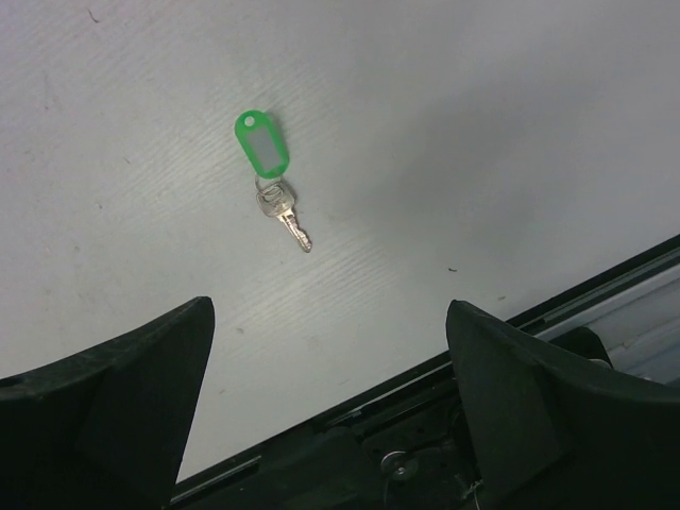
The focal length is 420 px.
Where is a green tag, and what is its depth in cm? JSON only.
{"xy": [256, 132], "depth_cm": 24.7}
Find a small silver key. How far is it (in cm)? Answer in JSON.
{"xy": [274, 199], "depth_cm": 28.1}
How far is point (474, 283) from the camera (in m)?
0.297
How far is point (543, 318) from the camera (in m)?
0.303
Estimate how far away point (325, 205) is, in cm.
28.2
